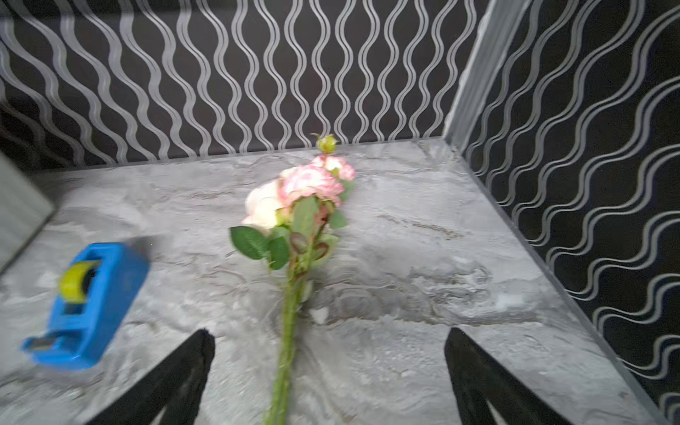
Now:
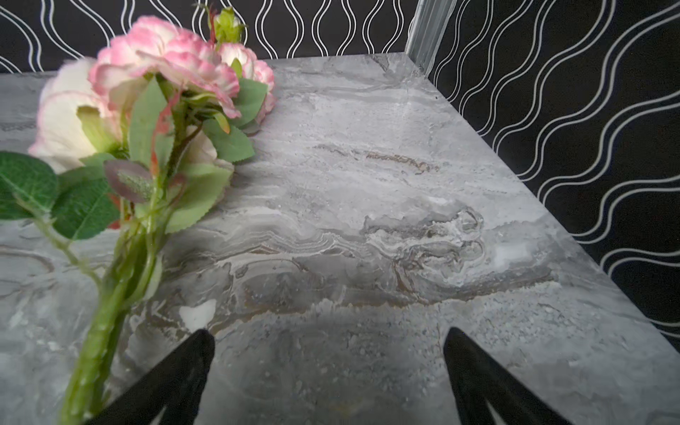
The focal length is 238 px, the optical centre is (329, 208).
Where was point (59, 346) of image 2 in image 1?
[257, 320]
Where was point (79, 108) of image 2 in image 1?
[273, 207]
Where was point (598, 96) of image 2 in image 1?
[579, 196]
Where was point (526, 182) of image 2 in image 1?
[538, 247]
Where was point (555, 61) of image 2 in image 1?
[552, 166]
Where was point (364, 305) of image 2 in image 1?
[410, 320]
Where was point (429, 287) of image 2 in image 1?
[450, 315]
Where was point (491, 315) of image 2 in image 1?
[490, 337]
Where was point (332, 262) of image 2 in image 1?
[390, 293]
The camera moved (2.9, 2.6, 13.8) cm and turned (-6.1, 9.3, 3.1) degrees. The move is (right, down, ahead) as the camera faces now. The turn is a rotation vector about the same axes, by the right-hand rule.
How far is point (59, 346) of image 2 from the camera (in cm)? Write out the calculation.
Same point in image 1: (257, 320)
Lens distortion: small, but non-square pixels can throw off triangulation
Depth by eye ≈ 13.1 cm
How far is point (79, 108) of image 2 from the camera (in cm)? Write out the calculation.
Same point in image 1: (273, 207)
Lens distortion: small
Without the rotation = (273, 207) rotated by (6.1, -9.3, -3.1) degrees = (229, 185)
Disparity in x = 229 - 79 = 150 px
Pixels from centre = 229 - 329 = -100 px
Depth = (focal length · move right - pixels from centre · move ahead) / disparity = (238 · 2.9 - (-100) · 13.8) / 150 = (690.2 - (-1380)) / 150 = 2070.2 / 150 = 13.8 cm
